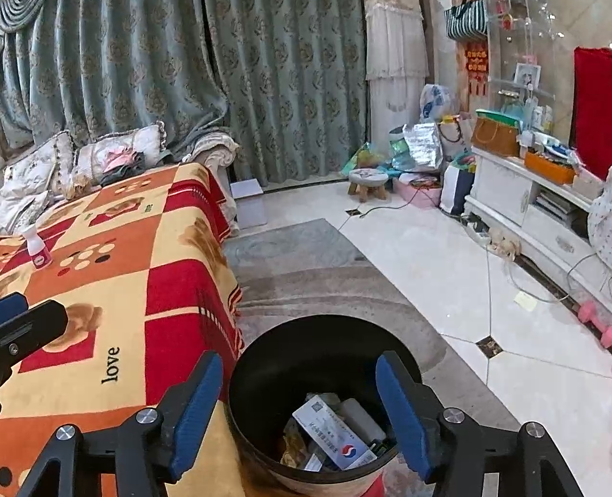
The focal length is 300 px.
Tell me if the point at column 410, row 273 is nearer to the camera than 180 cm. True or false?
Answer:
true
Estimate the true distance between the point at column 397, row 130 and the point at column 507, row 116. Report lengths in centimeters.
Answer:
Estimated: 85.0 cm.
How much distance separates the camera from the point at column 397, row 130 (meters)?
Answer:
Around 1.921 m.
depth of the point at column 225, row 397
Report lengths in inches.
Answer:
The depth is 10.4 in.
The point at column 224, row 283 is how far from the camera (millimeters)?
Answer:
635 mm from the camera.
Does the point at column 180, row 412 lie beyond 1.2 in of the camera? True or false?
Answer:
true
